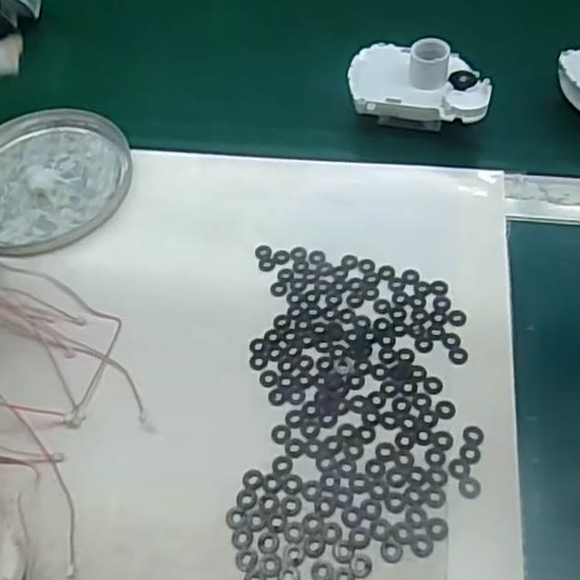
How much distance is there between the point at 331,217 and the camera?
438 millimetres

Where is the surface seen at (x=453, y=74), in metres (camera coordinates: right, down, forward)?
(0.117, -0.154, 0.464)

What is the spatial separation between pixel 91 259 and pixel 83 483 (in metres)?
0.148

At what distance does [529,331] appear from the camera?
14.97 inches

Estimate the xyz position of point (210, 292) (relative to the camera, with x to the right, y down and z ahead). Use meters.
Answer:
(-0.050, 0.001, 0.417)

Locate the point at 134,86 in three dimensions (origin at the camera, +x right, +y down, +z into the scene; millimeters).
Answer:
(-162, -213, 681)

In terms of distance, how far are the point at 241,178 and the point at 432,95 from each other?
5.77 inches

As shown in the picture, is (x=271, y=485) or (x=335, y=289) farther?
(x=335, y=289)

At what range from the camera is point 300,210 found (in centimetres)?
44.4

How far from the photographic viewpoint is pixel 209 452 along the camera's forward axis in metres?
0.357

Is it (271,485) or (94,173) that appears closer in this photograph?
(271,485)

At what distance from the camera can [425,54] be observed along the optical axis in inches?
17.91

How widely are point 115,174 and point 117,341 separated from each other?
0.141 meters

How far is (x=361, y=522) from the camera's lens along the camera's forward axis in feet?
1.085

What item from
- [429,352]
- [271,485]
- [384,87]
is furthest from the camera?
[384,87]

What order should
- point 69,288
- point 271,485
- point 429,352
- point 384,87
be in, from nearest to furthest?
point 271,485
point 429,352
point 69,288
point 384,87

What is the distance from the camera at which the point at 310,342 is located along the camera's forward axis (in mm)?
389

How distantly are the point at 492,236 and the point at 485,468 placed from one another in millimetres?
152

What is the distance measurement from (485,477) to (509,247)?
0.491 ft

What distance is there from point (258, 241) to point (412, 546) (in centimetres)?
20.7

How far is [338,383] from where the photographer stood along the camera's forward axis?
0.372m

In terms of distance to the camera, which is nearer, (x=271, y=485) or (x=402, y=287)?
(x=271, y=485)

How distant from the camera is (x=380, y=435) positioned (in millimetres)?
354
